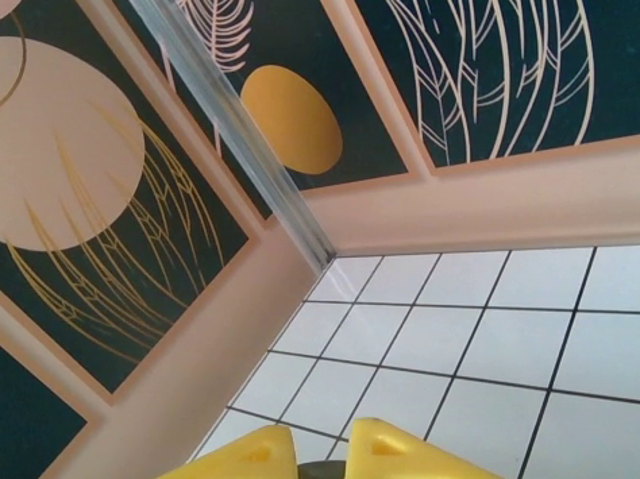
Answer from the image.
**Question:** what depth is pixel <494, 311> at
**Answer:** Approximately 0.606m.

**Question:** Pixel <339, 297> farther than pixel <496, 428> by?
**Answer:** Approximately 0.299m.

**Question:** At what distance from the camera does pixel <396, 478> appear?
**Answer:** Approximately 0.070m.

**Question:** Check which of pixel <332, 242> and pixel <467, 126> is farther from the camera.
**Answer:** Pixel <332, 242>.

**Question:** Length of the straight line joining pixel <332, 242> and pixel <494, 311>?
**Answer:** Approximately 0.376m.

